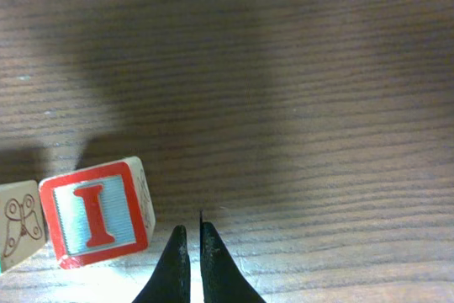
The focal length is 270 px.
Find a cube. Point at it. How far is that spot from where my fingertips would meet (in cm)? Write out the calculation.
Where the fingertips would meet: pixel (187, 250), depth ≈ 9.5 cm
Cube: pixel (96, 201), depth ≈ 8.7 cm
Forward = object depth - fingertip depth = 8.7 - 9.5 = -0.8 cm
Right of the fingertips ≈ -2.9 cm
Down from the fingertips ≈ -1.9 cm
Total distance = sqrt(forward^2 + right^2 + down^2) = sqrt((-0.8)^2 + (-2.9)^2 + (-1.9)^2) = 3.6 cm
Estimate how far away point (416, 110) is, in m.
0.122
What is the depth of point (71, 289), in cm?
11.6
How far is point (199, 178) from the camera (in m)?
0.118
